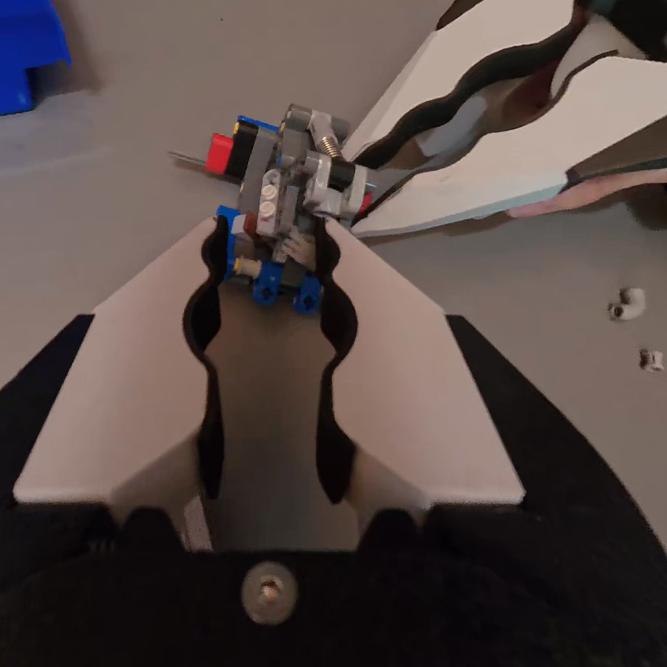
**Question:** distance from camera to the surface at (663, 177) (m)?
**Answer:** The surface at (663, 177) sits about 0.184 m away.

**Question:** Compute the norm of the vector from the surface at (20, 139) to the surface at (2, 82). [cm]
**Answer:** Somewhere around 2.3 cm.

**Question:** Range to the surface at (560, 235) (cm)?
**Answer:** Maybe 24.4 cm.

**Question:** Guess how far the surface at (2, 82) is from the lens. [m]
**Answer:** Roughly 0.150 m.

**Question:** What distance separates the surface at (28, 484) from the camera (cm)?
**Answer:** Maybe 6.3 cm.

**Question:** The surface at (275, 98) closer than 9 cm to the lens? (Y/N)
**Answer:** N.

